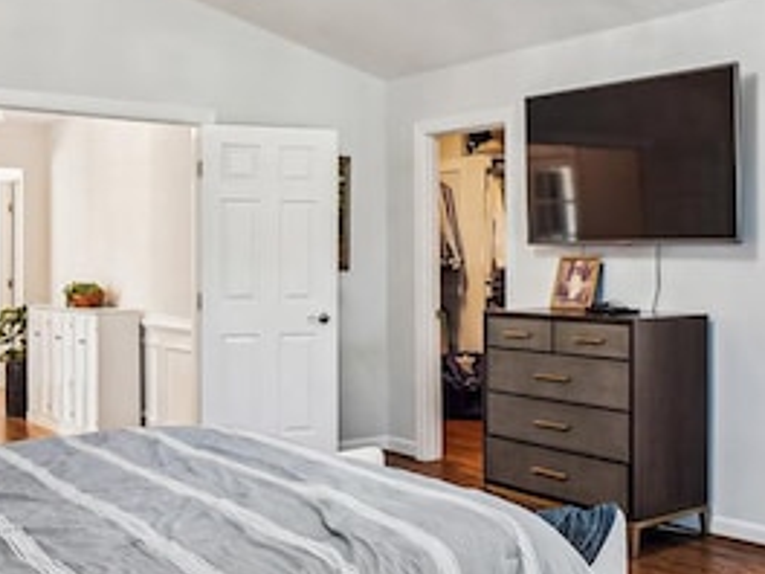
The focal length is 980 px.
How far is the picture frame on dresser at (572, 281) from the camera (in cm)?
493.4
